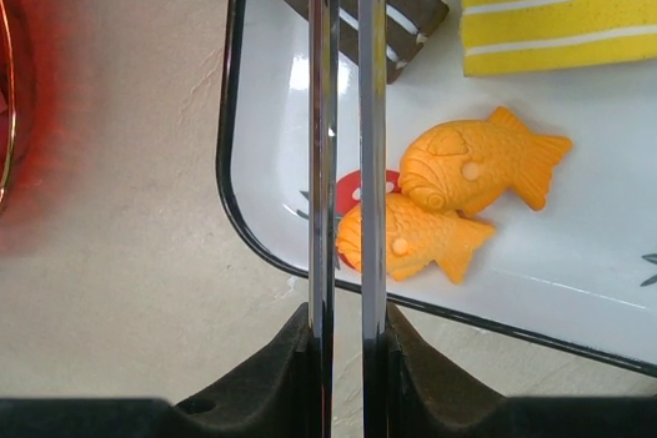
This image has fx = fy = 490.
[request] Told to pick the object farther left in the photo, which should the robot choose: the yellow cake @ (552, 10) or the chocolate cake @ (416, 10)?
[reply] the chocolate cake
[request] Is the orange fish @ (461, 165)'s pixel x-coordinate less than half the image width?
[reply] no
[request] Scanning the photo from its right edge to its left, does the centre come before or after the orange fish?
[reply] after
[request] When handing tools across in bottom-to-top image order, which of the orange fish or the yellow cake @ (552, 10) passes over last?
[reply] the yellow cake
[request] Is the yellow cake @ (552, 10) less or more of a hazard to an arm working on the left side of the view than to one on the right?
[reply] less
